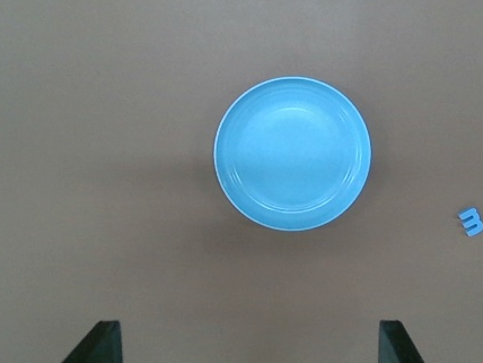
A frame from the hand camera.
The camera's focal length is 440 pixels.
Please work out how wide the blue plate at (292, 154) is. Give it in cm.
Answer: 20 cm
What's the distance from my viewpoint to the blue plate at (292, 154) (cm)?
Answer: 57 cm
